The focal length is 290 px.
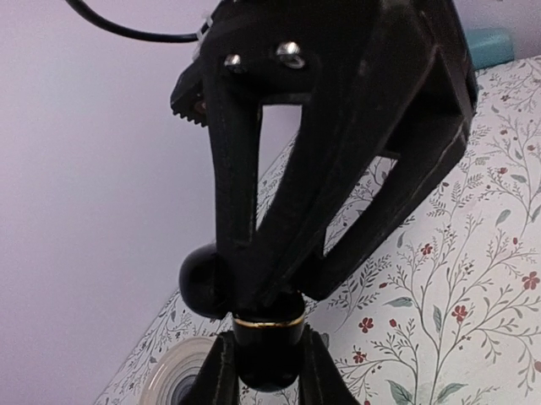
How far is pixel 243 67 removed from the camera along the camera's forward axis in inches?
2.73

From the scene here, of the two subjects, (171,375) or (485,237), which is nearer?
(485,237)

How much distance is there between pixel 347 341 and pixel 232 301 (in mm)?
238

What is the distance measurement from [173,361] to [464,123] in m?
0.460

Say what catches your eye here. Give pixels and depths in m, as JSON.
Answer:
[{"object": "black charging case", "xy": [268, 350], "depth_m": 0.072}, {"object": "lid", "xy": [201, 283], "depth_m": 0.076}]

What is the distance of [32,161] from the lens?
413 millimetres

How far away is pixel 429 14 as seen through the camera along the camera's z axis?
0.045 m

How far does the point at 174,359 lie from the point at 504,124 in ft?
1.989

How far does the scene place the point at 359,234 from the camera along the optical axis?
8.9 cm

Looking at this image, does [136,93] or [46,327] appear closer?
[46,327]

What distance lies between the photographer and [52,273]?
42.5 cm

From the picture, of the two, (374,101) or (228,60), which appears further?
(228,60)

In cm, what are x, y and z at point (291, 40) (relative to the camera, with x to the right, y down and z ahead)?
(0.5, -3.4, 5.5)

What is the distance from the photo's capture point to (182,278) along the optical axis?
78 millimetres

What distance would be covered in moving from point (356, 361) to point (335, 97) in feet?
0.880

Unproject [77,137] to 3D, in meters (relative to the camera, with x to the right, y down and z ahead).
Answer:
(-0.371, -0.118, 0.470)

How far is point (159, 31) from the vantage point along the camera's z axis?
0.575 meters

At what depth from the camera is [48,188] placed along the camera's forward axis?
0.432 meters
